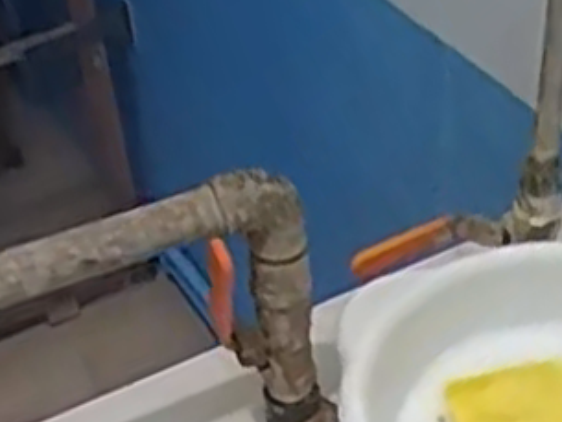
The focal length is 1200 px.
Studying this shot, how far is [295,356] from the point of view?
595mm

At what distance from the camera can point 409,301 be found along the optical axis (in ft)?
1.951

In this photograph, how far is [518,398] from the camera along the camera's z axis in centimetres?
58.2

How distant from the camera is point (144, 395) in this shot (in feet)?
2.203

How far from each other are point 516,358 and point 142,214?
209 millimetres

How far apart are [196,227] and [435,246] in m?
0.174

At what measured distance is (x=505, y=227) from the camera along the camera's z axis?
25.61 inches

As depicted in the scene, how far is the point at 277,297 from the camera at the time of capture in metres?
0.580

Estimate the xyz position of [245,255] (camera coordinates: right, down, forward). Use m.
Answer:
(-0.016, 0.021, 0.565)

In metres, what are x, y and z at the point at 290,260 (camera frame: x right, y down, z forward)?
(0.004, 0.024, 0.569)

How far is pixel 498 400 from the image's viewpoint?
1.916 ft

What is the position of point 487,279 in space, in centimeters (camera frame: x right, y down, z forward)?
(10.5, 3.4, 60.4)

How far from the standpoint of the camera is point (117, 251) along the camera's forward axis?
0.520 meters

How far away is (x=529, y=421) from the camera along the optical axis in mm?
569
